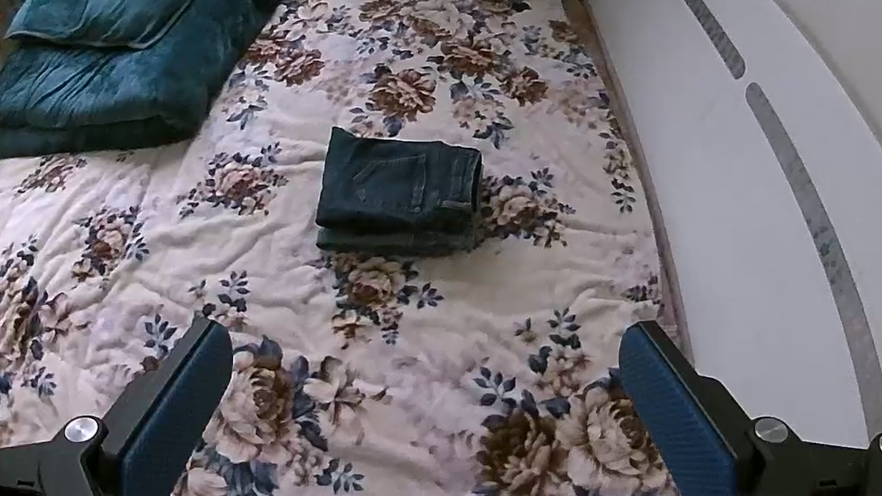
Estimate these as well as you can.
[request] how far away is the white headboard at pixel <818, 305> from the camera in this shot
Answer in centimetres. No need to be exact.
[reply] 48 centimetres or so.
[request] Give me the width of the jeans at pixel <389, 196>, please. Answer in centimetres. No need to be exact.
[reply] Probably around 26 centimetres.
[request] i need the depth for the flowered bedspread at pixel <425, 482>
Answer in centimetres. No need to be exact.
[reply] Depth: 60 centimetres.
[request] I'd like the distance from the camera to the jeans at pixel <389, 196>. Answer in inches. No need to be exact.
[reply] Roughly 33 inches.
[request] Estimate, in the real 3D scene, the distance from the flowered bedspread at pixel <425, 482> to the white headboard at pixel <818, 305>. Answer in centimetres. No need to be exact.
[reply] Approximately 58 centimetres.
